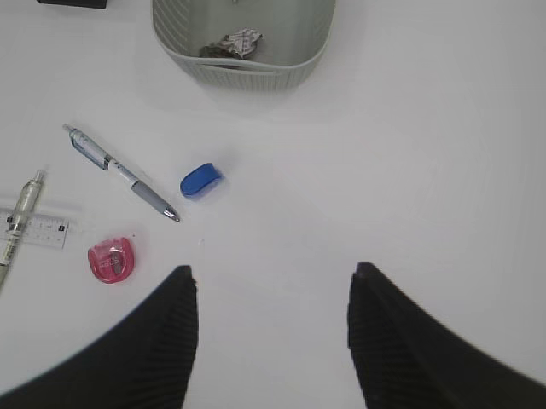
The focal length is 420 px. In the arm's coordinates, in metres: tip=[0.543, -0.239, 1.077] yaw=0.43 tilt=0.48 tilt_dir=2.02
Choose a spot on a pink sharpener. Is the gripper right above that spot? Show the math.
Pink sharpener: pixel (111, 257)
Spot straight below the gripper: (268, 230)
Gap right in the picture: about -0.147 m
Gap up in the picture: about -0.024 m
Picture right, in the arm's axes = (cos(yaw), sin(yaw)) = (cos(0.43), sin(0.43)) = (0.909, 0.417)
Picture up, in the arm's axes = (-sin(yaw), cos(yaw)) = (-0.417, 0.909)
Move = gap right * picture right + gap up * picture up = -0.147 * (0.909, 0.417) + (-0.024) * (-0.417, 0.909) = (-0.124, -0.083) m
Target = tip + move = (0.543, -0.239) + (-0.124, -0.083) = (0.419, -0.322) m
Distance to move = sqrt((-0.124)^2 + (-0.083)^2) = 0.149 m
Lined up (within 0.02 m)? 0.149 >= 0.02, so no
